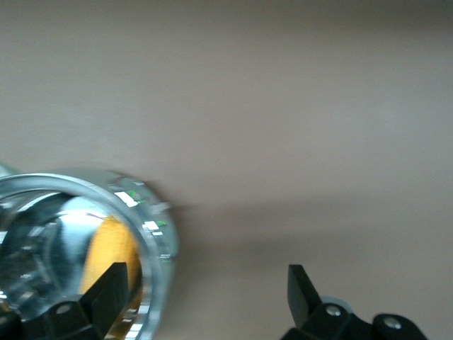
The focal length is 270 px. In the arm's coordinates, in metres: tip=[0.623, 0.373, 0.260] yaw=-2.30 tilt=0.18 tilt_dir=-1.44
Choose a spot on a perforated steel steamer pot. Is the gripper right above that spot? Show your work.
Perforated steel steamer pot: pixel (71, 222)
Spot straight below the gripper: (200, 213)
Error right in the picture ≈ -0.174 m
Error up in the picture ≈ -0.004 m
Picture right, in the arm's axes = (cos(yaw), sin(yaw)) = (cos(-2.30), sin(-2.30)) = (-0.666, -0.746)
Picture up, in the arm's axes = (-sin(yaw), cos(yaw)) = (0.746, -0.666)
Move = error right × picture right + error up × picture up = -0.174 × (-0.666, -0.746) + (-0.004) × (0.746, -0.666) = (0.113, 0.132) m
New position = tip + move = (0.623, 0.373) + (0.113, 0.132) = (0.736, 0.505) m
Distance to move = √(0.113² + 0.132²) = 0.174 m
Lined up (within 0.02 m)? 0.174 ≥ 0.02, so no
